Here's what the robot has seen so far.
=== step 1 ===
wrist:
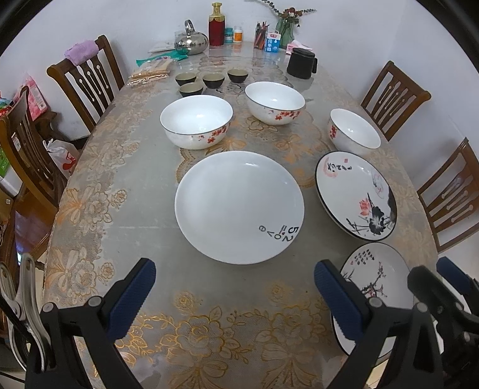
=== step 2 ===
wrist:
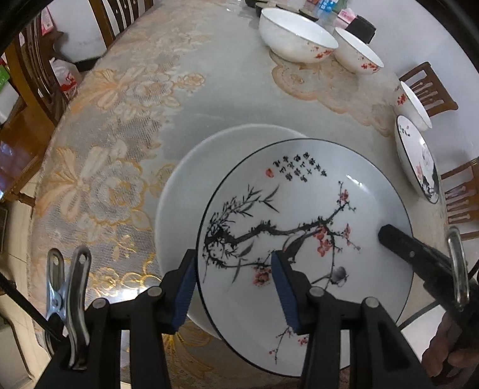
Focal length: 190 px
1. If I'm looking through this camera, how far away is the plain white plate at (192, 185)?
13.6 centimetres
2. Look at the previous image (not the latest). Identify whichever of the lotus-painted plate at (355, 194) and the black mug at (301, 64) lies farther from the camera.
the black mug
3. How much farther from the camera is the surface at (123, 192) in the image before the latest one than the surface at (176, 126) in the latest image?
11.3 centimetres
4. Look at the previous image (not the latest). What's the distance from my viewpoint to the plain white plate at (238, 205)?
28.6 centimetres
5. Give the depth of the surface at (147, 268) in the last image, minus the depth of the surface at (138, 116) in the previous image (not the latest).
-26.6 centimetres
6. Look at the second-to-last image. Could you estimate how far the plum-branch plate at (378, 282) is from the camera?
21.8 centimetres
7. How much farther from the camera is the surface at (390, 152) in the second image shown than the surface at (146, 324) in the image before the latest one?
6.7 centimetres
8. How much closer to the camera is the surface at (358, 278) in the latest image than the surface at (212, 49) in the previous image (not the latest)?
59.3 centimetres
